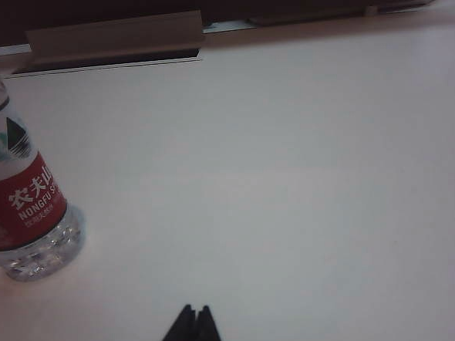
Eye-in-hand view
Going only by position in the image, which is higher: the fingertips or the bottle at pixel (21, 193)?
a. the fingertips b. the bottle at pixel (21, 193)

b.

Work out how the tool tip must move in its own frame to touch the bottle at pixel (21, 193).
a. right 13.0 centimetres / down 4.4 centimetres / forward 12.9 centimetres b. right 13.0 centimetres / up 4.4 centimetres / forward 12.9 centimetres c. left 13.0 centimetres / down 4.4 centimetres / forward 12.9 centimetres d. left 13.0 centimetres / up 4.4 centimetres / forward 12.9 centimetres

c.

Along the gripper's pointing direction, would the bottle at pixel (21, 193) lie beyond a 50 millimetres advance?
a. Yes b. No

a.

